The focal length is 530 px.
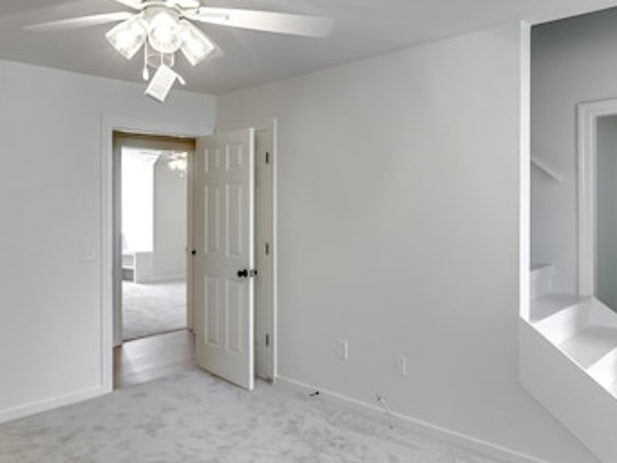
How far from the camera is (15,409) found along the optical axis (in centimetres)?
359

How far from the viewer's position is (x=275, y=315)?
4167mm

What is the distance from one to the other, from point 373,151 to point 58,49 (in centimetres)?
203

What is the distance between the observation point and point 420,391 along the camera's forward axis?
3228 millimetres

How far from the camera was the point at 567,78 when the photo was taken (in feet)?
11.3

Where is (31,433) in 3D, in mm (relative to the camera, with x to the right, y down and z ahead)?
(-1692, 1241, 3337)

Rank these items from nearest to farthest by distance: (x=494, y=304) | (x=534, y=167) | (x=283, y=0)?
(x=283, y=0), (x=494, y=304), (x=534, y=167)

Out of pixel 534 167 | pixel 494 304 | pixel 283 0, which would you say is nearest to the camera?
pixel 283 0

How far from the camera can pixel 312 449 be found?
9.88ft

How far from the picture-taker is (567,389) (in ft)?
8.43

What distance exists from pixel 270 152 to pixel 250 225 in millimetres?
588

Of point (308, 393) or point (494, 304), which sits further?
point (308, 393)

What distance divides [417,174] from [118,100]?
92.3 inches

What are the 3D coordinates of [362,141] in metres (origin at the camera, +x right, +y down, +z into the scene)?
(0.37, -0.60, 3.51)

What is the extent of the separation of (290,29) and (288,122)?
2.17 metres

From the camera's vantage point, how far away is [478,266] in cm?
293

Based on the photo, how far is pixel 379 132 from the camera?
3.41 m

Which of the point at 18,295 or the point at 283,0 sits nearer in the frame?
the point at 283,0

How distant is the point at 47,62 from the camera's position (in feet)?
11.7

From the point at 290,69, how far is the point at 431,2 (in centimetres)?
144

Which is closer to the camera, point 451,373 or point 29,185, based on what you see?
point 451,373

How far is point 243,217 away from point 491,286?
6.45ft

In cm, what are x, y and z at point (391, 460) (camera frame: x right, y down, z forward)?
(46, 125, 287)
